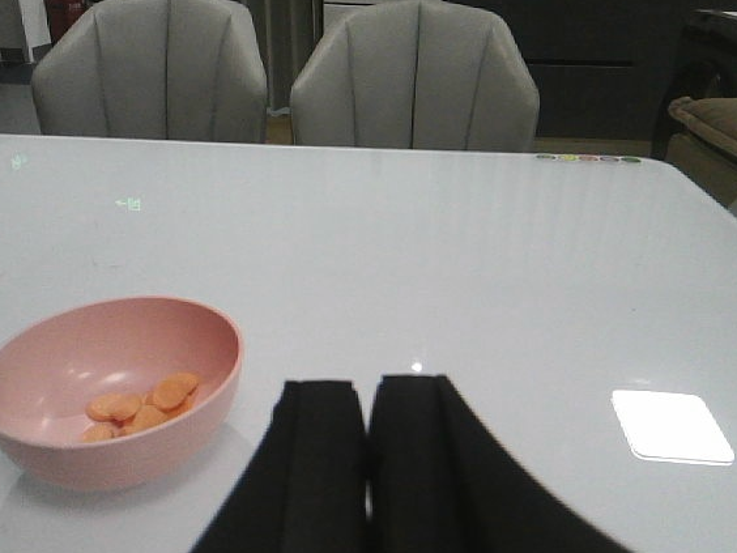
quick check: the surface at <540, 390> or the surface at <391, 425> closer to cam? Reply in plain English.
Between the surface at <391, 425> and the surface at <540, 390>, the nearer to the camera turns out to be the surface at <391, 425>.
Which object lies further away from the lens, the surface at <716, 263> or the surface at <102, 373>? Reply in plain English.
Between the surface at <716, 263> and the surface at <102, 373>, the object deeper in the scene is the surface at <716, 263>.
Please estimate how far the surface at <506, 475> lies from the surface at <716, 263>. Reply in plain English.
The straight-line distance between the surface at <506, 475> and the surface at <716, 263> is 0.583 meters.
